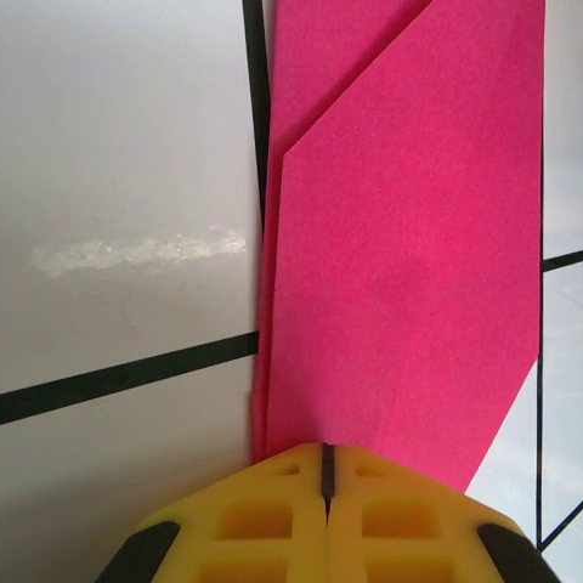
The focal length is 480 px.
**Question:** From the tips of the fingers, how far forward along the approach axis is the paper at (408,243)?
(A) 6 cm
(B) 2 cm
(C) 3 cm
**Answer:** C

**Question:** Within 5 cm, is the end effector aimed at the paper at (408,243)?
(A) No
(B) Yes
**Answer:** B

